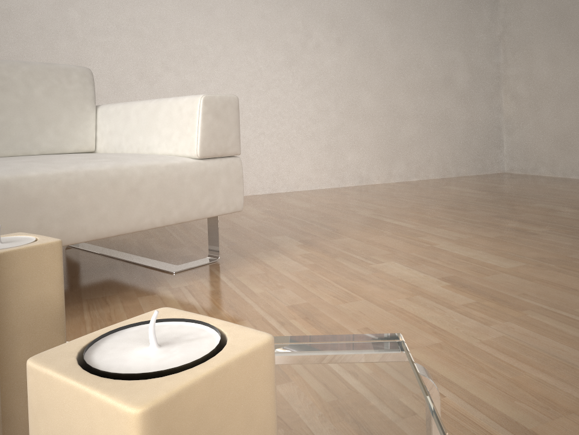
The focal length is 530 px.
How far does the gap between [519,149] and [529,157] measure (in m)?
0.12

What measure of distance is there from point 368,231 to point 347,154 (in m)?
1.70

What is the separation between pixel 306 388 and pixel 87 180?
3.49ft

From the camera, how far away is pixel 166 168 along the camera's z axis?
1.54 meters

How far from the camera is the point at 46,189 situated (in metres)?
1.28

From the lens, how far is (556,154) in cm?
405

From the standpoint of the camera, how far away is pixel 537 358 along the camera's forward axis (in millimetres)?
1080

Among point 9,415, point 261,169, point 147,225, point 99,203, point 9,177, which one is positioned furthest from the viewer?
point 261,169

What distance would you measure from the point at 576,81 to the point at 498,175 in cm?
94

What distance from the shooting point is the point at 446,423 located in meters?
0.88

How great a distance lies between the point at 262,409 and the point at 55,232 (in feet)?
4.06

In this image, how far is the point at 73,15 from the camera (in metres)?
3.04

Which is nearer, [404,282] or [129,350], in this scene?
[129,350]

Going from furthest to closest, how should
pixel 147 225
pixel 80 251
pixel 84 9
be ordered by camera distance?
pixel 84 9 > pixel 80 251 > pixel 147 225

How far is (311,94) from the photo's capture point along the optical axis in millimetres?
3731

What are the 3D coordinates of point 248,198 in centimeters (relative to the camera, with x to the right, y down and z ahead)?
(-27, -13, 352)

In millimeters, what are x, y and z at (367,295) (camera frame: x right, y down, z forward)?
(212, 208, 1488)

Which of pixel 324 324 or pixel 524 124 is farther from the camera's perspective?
pixel 524 124

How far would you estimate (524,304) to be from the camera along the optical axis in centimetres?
137

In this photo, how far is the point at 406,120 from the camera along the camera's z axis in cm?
408

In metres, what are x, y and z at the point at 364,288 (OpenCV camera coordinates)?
(0.21, 0.20, 1.54)

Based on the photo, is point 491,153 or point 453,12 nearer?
point 453,12

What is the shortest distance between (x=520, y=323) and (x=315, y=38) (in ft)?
9.47
